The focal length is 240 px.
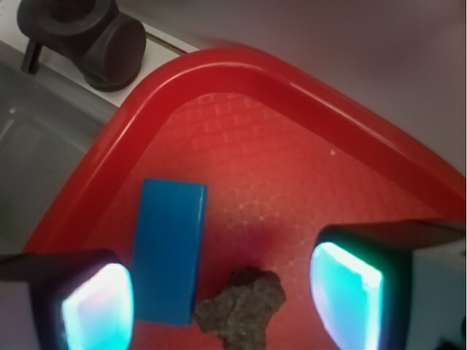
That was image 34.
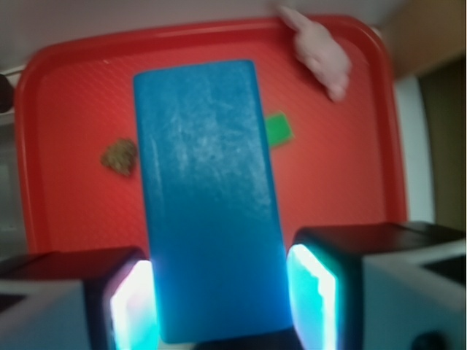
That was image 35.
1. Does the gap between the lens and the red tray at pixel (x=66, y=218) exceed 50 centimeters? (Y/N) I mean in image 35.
N
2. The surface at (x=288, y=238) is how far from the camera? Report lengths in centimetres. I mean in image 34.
From where the picture was taken, the surface at (x=288, y=238) is about 12.8 centimeters away.
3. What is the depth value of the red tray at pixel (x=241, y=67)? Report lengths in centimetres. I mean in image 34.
The red tray at pixel (x=241, y=67) sits 12.8 centimeters from the camera.
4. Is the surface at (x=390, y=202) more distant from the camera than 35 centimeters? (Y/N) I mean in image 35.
N
